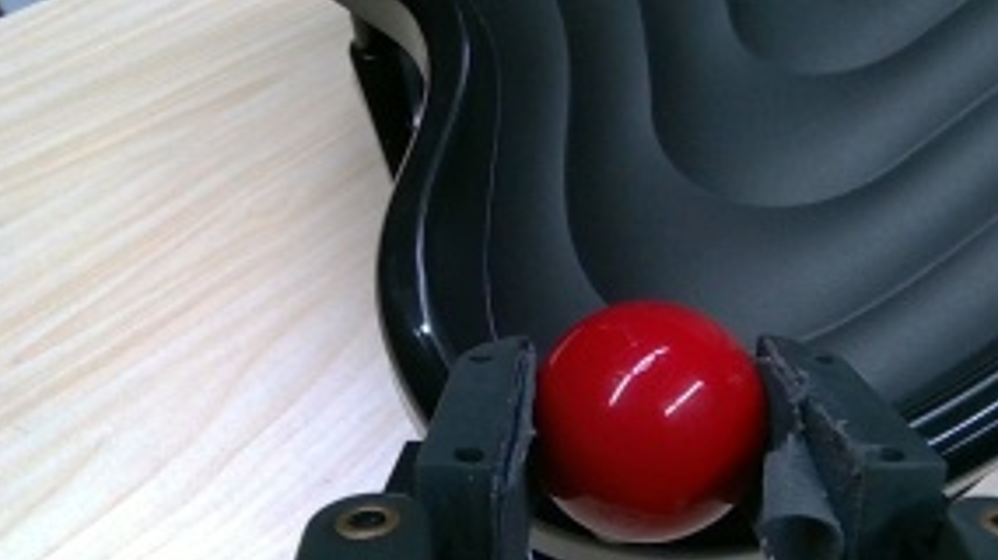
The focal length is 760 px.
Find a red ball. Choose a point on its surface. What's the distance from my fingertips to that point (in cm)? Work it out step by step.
Where the fingertips would meet: pixel (646, 408), depth ~ 11.2 cm
Red ball: pixel (646, 379), depth ~ 8.8 cm
Forward = object depth - fingertip depth = 8.8 - 11.2 = -2.4 cm
Right of the fingertips ~ -0.2 cm
Down from the fingertips ~ -0.5 cm
Straight-line distance = sqrt(forward**2 + right**2 + down**2) = sqrt((-2.4)**2 + (-0.2)**2 + (-0.5)**2) = 2.5 cm
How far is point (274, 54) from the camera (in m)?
0.335
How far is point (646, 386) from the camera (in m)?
0.088
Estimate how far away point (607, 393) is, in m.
0.089
